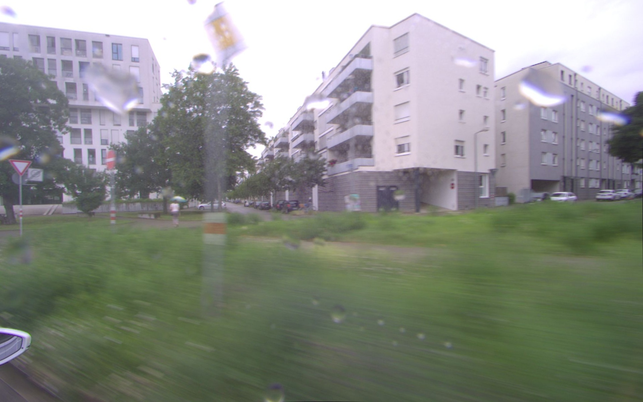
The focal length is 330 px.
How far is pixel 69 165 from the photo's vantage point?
86.4 feet

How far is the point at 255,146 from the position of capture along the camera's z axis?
35964 mm

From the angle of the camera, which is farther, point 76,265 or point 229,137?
point 229,137

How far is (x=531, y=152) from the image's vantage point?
129 ft

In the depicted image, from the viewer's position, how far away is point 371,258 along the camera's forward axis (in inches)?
211

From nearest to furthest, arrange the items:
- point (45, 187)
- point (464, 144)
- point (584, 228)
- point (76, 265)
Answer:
point (76, 265) < point (584, 228) < point (45, 187) < point (464, 144)

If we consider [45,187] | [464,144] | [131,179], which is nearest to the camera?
[45,187]

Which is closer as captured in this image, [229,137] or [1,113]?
[1,113]

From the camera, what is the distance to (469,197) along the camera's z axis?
3149 cm

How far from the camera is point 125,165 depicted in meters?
34.8

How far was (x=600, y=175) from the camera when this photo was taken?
178 feet

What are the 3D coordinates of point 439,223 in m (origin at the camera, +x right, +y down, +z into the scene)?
(4.38, 0.59, 12.27)

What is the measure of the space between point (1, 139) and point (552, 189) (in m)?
58.1

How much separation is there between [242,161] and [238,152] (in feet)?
4.09

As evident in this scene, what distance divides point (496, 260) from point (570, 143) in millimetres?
54503

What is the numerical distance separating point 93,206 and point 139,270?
1013 inches

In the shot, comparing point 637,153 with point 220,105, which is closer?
point 220,105

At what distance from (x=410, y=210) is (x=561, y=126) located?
100 ft

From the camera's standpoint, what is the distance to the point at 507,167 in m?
42.1

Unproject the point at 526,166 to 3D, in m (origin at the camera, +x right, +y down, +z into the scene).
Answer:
(24.53, -4.70, 39.47)

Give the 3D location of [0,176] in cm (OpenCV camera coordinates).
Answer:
(-2037, -186, 2085)

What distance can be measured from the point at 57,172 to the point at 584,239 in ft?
103

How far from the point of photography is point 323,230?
451 inches
